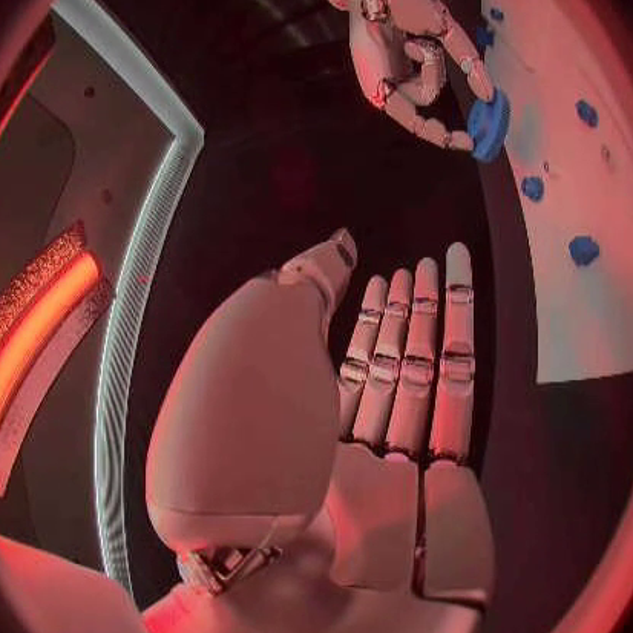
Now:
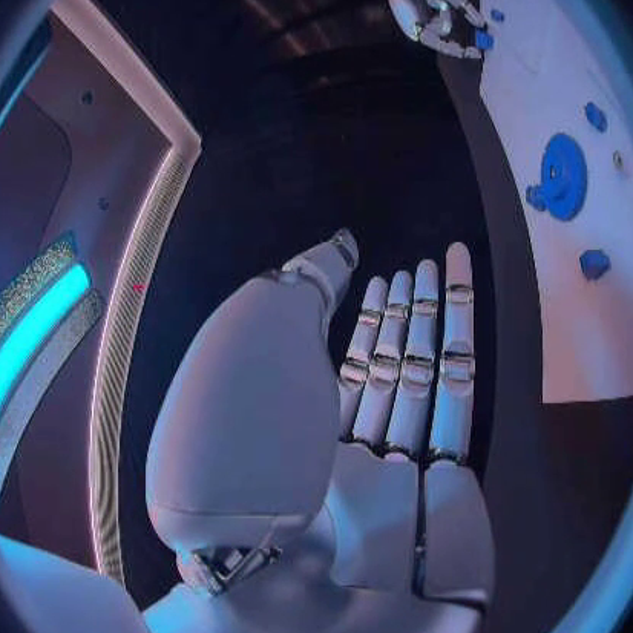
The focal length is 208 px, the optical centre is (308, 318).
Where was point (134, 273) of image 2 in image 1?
[138, 265]
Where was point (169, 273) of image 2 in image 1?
[173, 266]
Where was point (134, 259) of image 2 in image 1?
[137, 252]
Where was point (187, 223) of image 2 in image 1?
[191, 215]
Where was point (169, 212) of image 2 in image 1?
[172, 205]
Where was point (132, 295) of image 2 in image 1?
[137, 287]
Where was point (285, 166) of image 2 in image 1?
[289, 159]
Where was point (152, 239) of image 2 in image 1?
[155, 232]
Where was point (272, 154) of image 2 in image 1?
[275, 147]
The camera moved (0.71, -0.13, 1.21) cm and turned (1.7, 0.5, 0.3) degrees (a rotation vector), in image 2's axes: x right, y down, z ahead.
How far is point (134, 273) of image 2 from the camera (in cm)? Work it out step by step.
Same point in image 1: (138, 265)
Lens distortion: too large to triangulate
Depth ≈ 100.3 cm
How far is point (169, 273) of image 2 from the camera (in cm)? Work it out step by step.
Same point in image 1: (173, 266)
Lens distortion: too large to triangulate
Depth ≈ 99.7 cm
